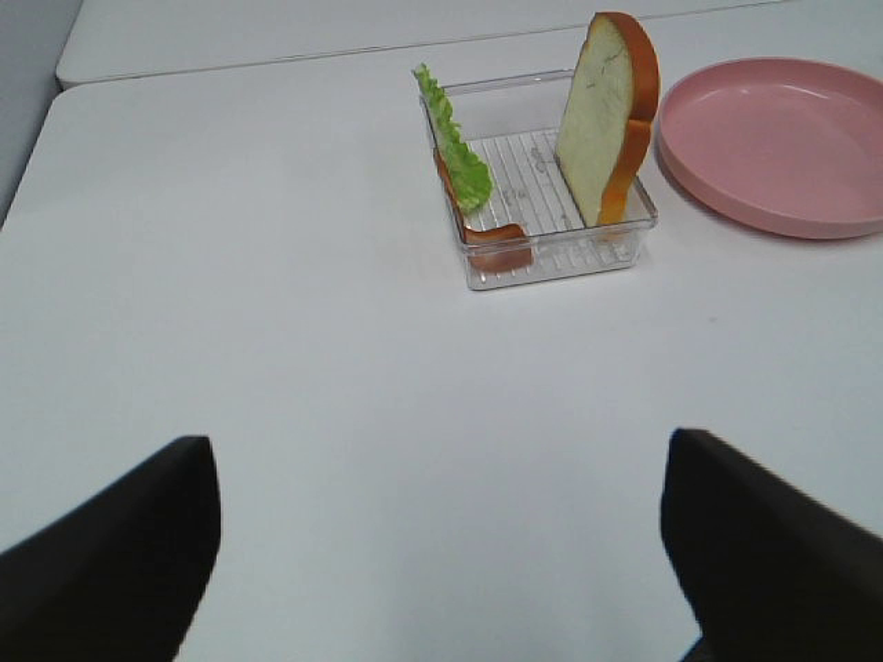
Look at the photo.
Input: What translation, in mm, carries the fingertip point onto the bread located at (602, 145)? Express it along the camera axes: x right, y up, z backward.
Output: (113, 139, -352)
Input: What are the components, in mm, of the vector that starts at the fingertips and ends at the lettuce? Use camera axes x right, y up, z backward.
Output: (25, 130, -413)
